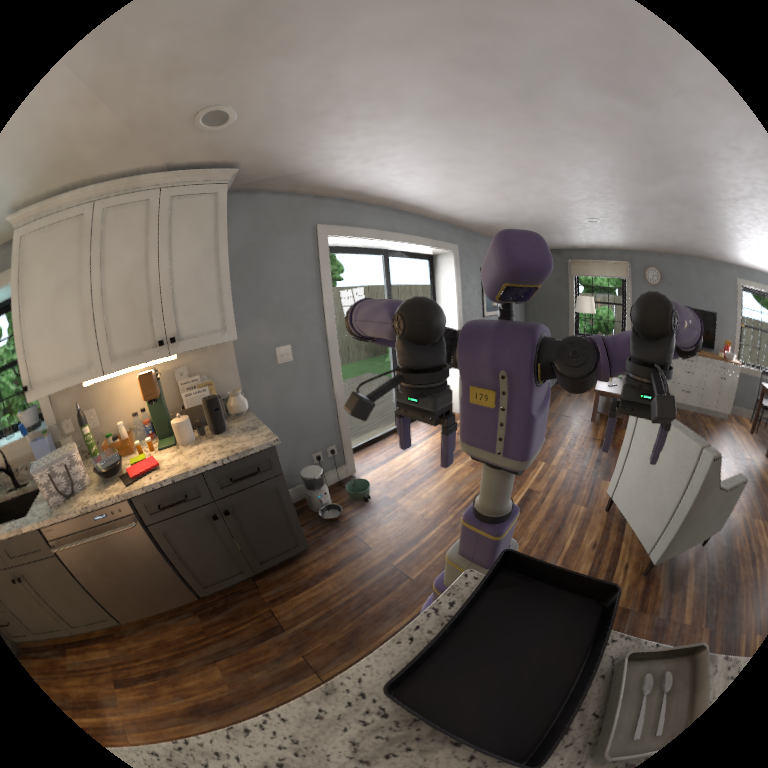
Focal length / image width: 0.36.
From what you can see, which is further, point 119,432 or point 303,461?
point 303,461

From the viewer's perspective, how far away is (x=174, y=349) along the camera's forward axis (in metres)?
1.090

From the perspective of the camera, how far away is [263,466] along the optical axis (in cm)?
123.1

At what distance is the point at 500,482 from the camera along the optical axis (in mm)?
627

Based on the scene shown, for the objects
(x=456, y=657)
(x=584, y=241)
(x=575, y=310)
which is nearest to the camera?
(x=456, y=657)

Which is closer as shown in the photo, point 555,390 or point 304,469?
point 304,469

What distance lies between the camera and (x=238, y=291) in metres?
1.544

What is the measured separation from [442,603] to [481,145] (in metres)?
1.951

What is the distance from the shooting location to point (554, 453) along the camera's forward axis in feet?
7.664

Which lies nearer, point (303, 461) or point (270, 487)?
point (270, 487)

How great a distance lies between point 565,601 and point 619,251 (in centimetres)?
511.1

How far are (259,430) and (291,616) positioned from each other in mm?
1069

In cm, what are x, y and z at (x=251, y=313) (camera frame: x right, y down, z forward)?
(-87.1, -46.3, 163.5)

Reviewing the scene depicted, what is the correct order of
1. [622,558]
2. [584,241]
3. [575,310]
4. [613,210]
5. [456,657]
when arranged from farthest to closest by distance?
1. [575,310]
2. [584,241]
3. [613,210]
4. [622,558]
5. [456,657]

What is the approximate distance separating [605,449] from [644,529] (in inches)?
62.98

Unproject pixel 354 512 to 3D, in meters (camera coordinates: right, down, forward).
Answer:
(-0.225, 0.979, 1.944)

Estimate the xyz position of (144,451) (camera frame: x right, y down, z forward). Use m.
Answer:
(-1.327, 0.374, 1.094)

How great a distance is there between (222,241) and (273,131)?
62.5 cm

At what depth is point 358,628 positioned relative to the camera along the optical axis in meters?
1.022

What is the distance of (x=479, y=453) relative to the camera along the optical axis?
61.4 centimetres

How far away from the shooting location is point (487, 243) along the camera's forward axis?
136.43 inches

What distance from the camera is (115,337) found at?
2.835ft

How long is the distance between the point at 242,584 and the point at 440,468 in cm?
188.2
